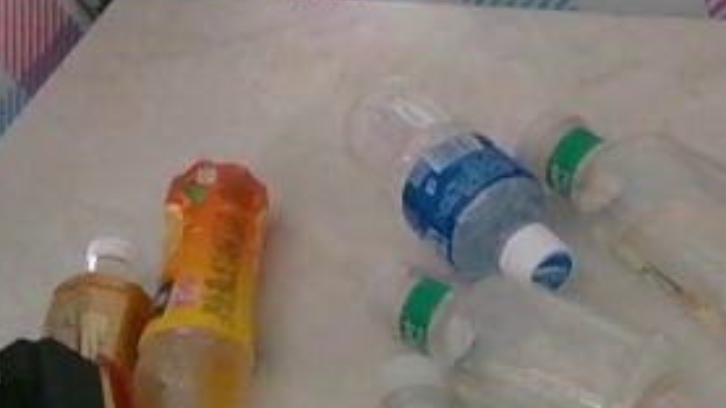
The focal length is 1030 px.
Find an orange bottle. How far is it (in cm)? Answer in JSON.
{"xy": [199, 336], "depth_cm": 54.2}
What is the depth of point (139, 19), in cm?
91.5
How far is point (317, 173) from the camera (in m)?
0.668
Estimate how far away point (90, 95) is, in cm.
86.7
